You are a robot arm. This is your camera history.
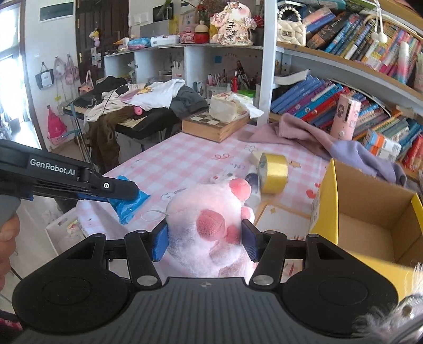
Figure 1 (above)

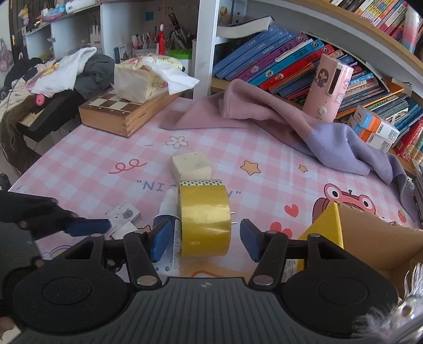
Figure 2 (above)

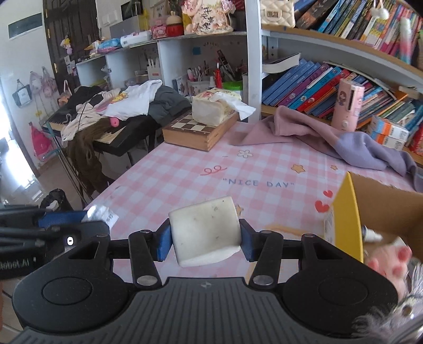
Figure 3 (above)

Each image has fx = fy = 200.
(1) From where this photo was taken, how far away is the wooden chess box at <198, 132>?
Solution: 0.510 m
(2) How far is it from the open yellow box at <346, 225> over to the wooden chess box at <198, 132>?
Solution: 0.407 m
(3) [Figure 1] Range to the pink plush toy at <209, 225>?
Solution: 0.122 m
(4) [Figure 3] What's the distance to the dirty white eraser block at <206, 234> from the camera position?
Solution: 0.127 m
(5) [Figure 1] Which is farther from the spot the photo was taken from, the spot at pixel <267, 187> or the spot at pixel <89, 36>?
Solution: The spot at pixel <89, 36>
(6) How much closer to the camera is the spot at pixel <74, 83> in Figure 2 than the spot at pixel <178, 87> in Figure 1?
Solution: 0.333 m
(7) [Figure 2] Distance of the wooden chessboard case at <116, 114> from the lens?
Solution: 0.332 m
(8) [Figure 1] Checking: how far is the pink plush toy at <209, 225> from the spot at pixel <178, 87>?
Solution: 0.764 m
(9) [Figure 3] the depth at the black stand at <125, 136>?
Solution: 0.612 m
